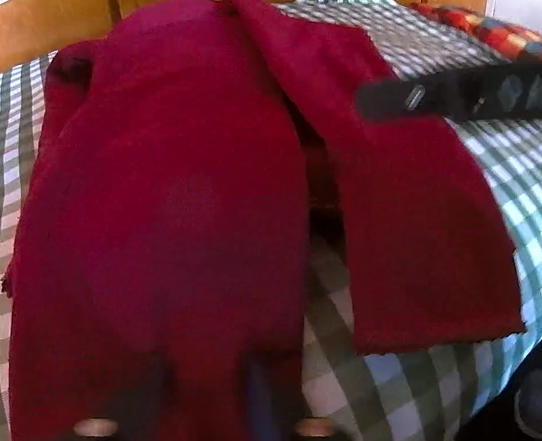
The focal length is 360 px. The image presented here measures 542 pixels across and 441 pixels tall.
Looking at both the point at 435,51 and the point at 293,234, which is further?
the point at 435,51

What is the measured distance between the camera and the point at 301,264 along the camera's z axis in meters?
0.13

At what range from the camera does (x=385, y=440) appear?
0.11 meters

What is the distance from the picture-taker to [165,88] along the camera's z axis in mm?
190

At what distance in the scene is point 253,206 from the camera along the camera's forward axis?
0.454 feet

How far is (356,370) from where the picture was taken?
123 mm

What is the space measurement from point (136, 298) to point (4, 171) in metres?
0.18

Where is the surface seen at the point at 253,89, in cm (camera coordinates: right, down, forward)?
(-0.8, -7.9, 20.3)

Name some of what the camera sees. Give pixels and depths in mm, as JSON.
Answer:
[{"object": "dark red garment", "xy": [172, 211], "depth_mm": 131}]

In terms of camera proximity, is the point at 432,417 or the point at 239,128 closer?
the point at 432,417

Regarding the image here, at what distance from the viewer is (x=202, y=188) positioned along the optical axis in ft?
0.46

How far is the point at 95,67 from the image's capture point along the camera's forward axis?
8.80 inches

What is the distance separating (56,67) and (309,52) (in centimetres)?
21.8

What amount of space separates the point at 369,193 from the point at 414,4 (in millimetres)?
735

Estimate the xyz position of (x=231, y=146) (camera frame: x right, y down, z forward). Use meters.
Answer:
(-0.017, -0.034, 0.159)

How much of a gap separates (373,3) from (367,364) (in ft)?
2.45

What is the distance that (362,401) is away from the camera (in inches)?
4.53
